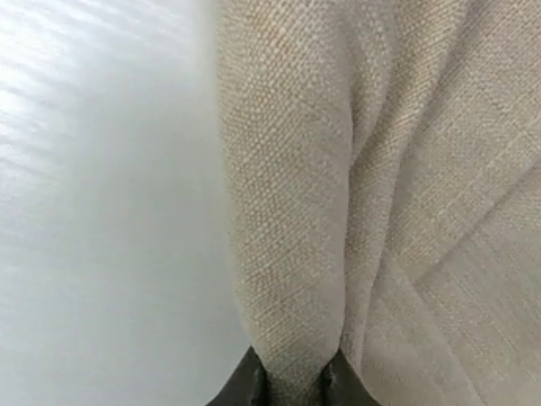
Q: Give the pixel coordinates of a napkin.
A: <540, 129>
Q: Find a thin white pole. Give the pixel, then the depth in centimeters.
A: Thin white pole not found
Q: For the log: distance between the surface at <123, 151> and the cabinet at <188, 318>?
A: Not in view
